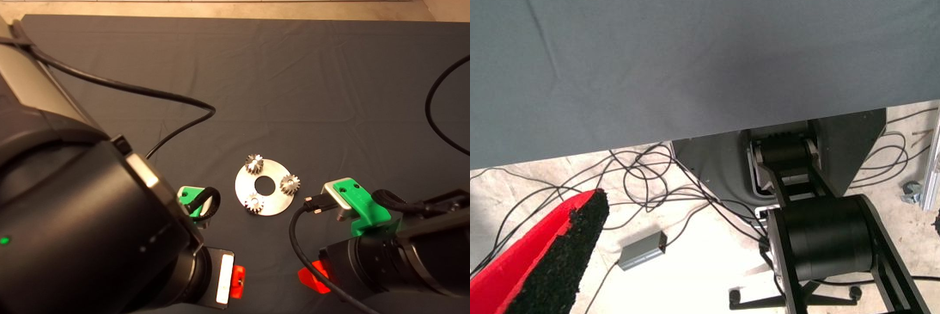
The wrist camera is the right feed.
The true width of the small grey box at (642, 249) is 9 centimeters.
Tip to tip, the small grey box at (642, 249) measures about 22 centimeters.
